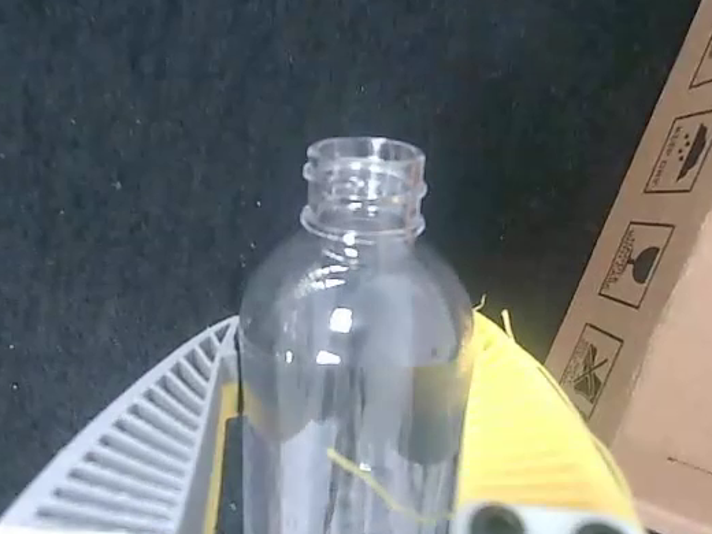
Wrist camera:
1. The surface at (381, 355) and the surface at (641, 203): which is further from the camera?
The more distant is the surface at (641, 203).
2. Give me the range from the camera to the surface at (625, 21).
Depth: 18.4 cm.
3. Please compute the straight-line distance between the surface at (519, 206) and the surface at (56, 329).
About 14.2 cm apart.
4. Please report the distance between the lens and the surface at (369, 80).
Around 18.0 cm.
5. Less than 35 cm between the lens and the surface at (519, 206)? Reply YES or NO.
YES
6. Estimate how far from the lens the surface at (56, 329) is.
It's about 18.2 cm away.
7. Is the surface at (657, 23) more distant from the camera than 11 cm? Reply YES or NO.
YES
